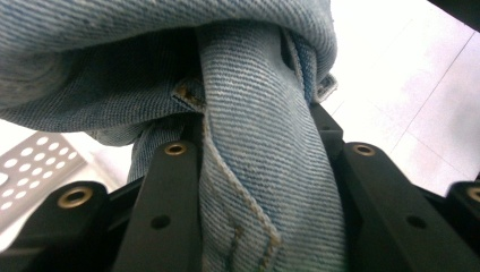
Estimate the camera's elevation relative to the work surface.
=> The camera is 0.298 m above the work surface.
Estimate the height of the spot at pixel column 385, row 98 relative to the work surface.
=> Relative to the work surface, the height of the spot at pixel column 385, row 98 is 0.000 m.
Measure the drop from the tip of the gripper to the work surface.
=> The tool tip's height over the work surface is 0.198 m.
